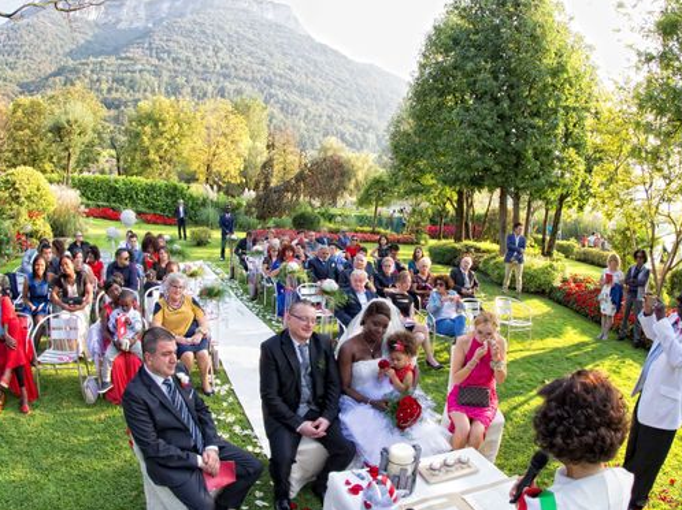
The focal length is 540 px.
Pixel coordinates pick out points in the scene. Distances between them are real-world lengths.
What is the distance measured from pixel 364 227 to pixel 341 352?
3010 centimetres

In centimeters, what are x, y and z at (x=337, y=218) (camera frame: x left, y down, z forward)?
(21, -246, 3635)

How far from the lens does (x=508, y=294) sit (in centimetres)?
1484

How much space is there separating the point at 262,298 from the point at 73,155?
99.2ft

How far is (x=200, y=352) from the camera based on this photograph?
698cm

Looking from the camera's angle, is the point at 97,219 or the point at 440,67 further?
the point at 97,219

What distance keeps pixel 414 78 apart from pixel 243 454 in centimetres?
1933

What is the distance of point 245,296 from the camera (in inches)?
520

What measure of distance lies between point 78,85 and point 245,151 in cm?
2076

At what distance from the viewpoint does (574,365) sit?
9156mm

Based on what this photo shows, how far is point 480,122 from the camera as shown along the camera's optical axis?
16475 millimetres

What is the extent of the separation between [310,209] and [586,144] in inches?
587

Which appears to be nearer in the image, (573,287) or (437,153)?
(573,287)

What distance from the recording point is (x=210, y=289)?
25.9 ft

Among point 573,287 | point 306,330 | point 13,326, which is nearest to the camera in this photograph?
point 306,330

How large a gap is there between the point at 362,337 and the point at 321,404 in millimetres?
822

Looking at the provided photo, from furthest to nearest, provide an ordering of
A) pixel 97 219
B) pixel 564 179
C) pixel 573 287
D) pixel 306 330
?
1. pixel 97 219
2. pixel 564 179
3. pixel 573 287
4. pixel 306 330

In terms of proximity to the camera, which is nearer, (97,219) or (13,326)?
(13,326)

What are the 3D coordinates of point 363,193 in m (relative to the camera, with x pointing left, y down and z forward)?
(-1.37, -3.67, 32.40)

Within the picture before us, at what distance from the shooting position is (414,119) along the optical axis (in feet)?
72.7

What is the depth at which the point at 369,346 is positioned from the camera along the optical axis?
546 centimetres

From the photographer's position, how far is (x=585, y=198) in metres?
21.0

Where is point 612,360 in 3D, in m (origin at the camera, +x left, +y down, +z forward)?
(-4.97, 1.93, 9.65)
